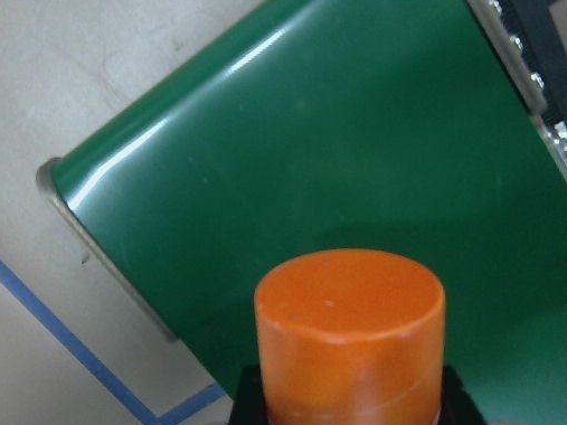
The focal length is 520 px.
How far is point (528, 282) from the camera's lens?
0.596ft

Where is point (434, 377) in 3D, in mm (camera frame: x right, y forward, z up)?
(37, 127, -41)

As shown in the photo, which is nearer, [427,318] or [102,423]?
[427,318]

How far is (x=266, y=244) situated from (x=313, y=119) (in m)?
0.048

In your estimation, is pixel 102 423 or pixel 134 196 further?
pixel 102 423

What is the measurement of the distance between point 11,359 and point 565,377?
11.19 inches

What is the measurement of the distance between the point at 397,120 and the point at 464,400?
0.288 ft

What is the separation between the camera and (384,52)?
163 millimetres

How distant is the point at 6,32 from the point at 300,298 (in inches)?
8.04

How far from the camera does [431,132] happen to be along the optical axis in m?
0.169

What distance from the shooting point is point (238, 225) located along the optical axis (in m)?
0.185

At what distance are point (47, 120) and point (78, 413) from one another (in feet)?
0.563

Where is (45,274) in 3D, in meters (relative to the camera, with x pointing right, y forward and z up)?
(-0.127, 0.283, -0.033)

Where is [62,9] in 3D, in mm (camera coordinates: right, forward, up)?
(-100, 239, 92)

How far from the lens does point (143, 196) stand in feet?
0.607

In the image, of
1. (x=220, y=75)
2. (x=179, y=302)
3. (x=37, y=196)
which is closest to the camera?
(x=220, y=75)

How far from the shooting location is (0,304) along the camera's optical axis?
11.47 inches

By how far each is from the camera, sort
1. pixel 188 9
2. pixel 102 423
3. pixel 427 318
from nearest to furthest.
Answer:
pixel 427 318
pixel 188 9
pixel 102 423

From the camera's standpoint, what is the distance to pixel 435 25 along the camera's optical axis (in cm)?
15.9

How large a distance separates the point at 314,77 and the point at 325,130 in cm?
1.7

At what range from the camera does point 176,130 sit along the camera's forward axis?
17.7cm

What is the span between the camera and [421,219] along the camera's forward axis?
6.99 inches

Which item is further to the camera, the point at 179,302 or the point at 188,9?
the point at 188,9
